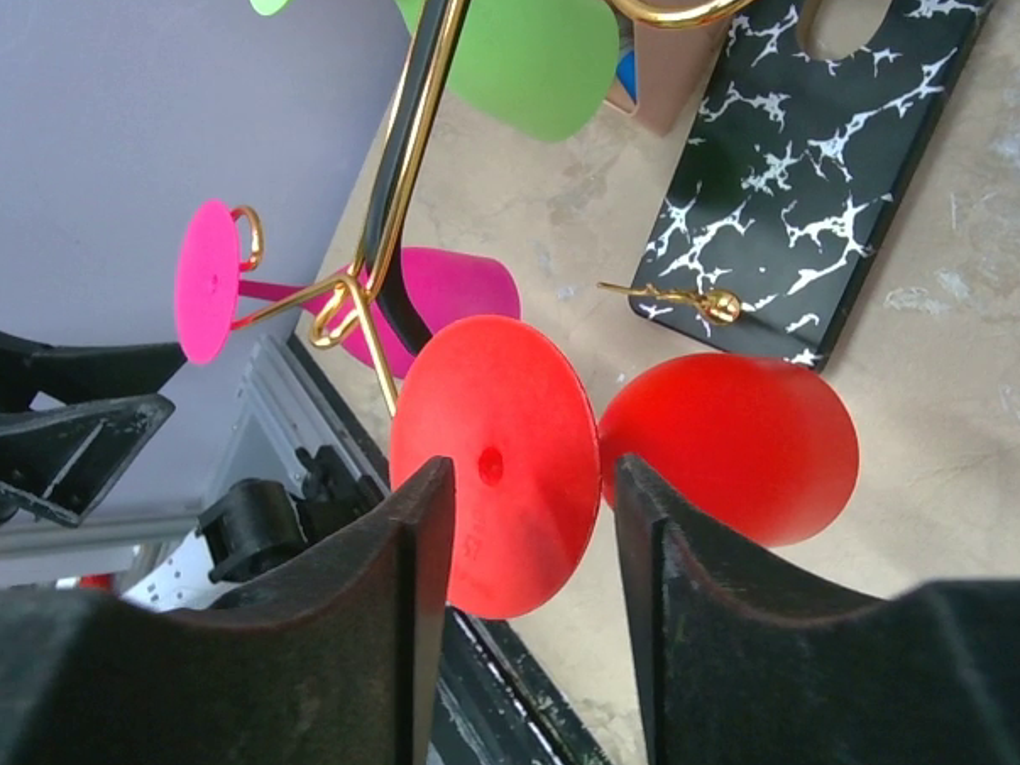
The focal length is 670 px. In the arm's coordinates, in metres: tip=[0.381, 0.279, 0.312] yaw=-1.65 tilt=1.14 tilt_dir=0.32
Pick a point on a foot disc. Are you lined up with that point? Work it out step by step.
Foot disc: pixel (493, 469)
Spot straight below the gripper: (546, 463)
Gap right in the picture ~ -0.019 m
Gap up in the picture ~ -0.002 m
Picture right, in the arm's axes = (cos(yaw), sin(yaw)) = (cos(-1.65), sin(-1.65)) = (-0.079, -0.997)
Picture up, in the arm's axes = (-sin(yaw), cos(yaw)) = (0.997, -0.079)
Move = gap right * picture right + gap up * picture up = -0.019 * (-0.079, -0.997) + (-0.002) * (0.997, -0.079) = (0.000, 0.019) m
Goal = tip + move = (0.381, 0.279) + (0.000, 0.019) = (0.381, 0.298) m
Length of the move = sqrt(0.000**2 + 0.019**2) = 0.019 m
Lined up (within 0.02 m)? 0.019 < 0.02, so yes
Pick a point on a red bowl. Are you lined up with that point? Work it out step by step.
Red bowl: pixel (738, 442)
Spot straight below the gripper: (546, 463)
Gap right in the picture ~ 0.008 m
Gap up in the picture ~ 0.007 m
Picture right, in the arm's axes = (cos(yaw), sin(yaw)) = (cos(-1.65), sin(-1.65)) = (-0.079, -0.997)
Picture up, in the arm's axes = (-sin(yaw), cos(yaw)) = (0.997, -0.079)
Move = gap right * picture right + gap up * picture up = 0.008 * (-0.079, -0.997) + 0.007 * (0.997, -0.079) = (0.006, -0.009) m
Goal = tip + move = (0.381, 0.279) + (0.006, -0.009) = (0.387, 0.270) m
Length of the move = sqrt(0.006**2 + (-0.009)**2) = 0.011 m
Lined up (within 0.02 m)? 0.011 < 0.02, so yes
